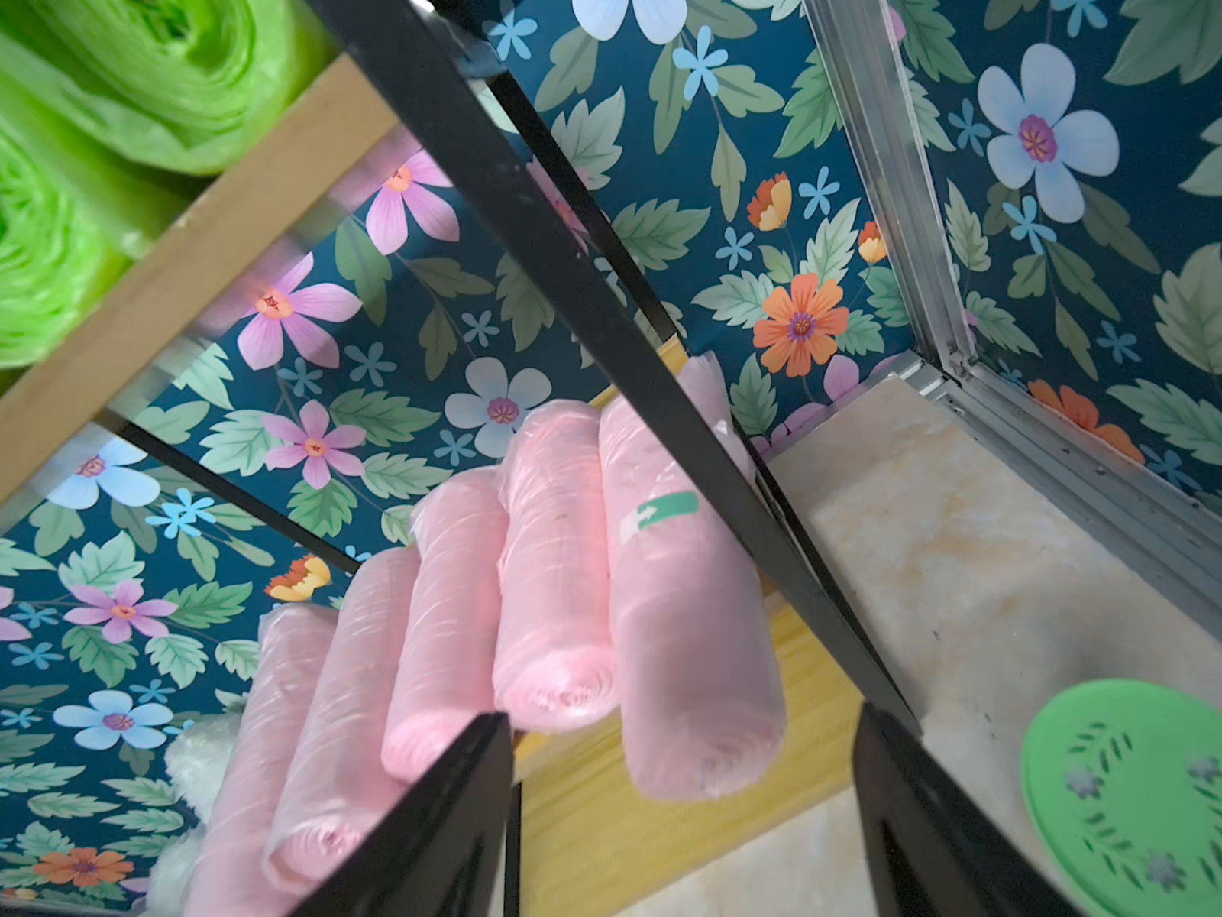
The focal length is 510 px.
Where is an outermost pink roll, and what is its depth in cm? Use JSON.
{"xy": [692, 635], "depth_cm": 13.7}
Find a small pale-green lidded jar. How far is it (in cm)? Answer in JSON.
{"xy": [1171, 793], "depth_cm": 15.5}
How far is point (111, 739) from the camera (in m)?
0.516
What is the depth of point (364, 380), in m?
0.396
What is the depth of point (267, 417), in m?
0.395
